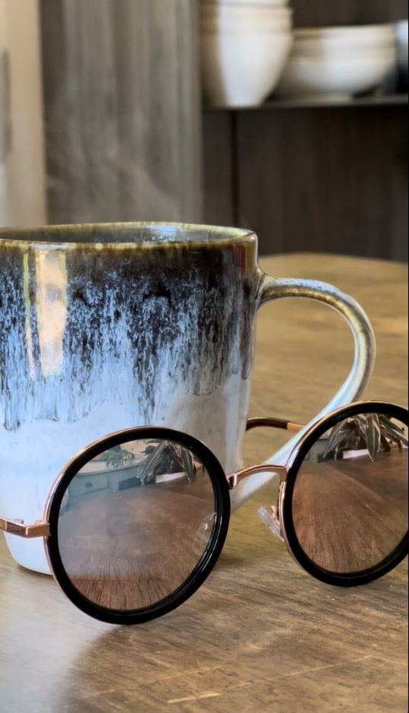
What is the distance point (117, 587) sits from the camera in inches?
11.8

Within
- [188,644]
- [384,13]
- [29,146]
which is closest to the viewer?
[188,644]

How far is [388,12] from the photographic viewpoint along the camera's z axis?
198cm

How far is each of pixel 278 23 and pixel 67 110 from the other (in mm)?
444

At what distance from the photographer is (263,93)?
5.79 feet

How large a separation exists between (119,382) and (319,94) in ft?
5.52

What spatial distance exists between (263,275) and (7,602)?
0.15m

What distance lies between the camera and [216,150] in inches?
80.8

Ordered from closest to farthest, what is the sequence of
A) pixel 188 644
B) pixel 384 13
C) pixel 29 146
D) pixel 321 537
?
pixel 188 644, pixel 321 537, pixel 29 146, pixel 384 13

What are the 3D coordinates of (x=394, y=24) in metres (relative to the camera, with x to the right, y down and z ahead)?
(0.39, -0.69, 1.81)

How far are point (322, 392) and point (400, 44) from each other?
1.41 meters

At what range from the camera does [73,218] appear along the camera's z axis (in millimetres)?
1697

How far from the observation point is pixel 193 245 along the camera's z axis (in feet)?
0.99

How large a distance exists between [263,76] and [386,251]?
67cm

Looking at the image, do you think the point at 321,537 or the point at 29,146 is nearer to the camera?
the point at 321,537

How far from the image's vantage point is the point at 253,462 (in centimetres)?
44

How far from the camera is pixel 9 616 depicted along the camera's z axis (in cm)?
30

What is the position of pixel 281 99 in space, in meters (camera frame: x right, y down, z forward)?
(0.17, -0.56, 1.93)

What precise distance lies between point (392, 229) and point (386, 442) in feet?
6.26

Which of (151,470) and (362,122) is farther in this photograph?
(362,122)

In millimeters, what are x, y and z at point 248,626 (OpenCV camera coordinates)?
(15, 90, 293)

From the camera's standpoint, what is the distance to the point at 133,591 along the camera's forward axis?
30cm

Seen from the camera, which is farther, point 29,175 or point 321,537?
point 29,175
